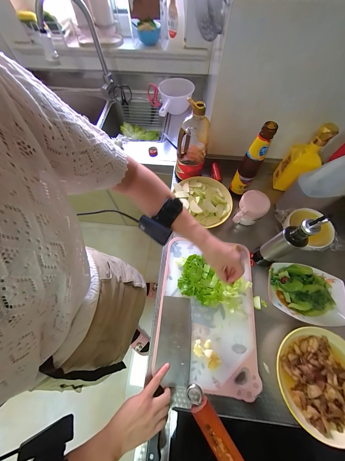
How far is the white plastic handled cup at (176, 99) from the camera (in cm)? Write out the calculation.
Opposite edges: (176, 77), (176, 115)
Actual size ~ 17.5 cm
Apparent size = 115 - 77 = 38 px
Focal length ~ 170 px
Distance = focal length * actual size / apparent size = 170 * 17.5 / 38 = 78.3 cm
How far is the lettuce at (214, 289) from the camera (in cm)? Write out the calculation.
Opposite edges: (176, 260), (244, 295)
Actual size ~ 20.8 cm
Apparent size = sqrt((244 - 176)**2 + (295 - 260)**2) = 76 px
Distance = focal length * actual size / apparent size = 170 * 20.8 / 76 = 46.5 cm
